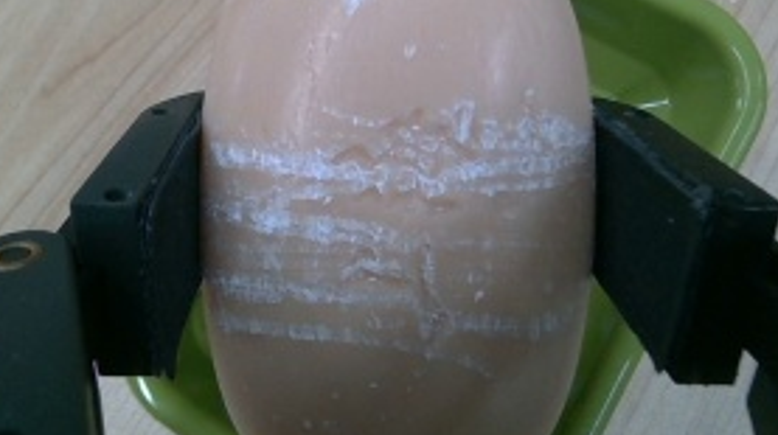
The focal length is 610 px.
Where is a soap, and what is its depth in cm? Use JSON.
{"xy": [391, 172], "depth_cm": 7.2}
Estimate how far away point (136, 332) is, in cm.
6.9
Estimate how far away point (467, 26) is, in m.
0.074
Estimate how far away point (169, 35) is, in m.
0.173
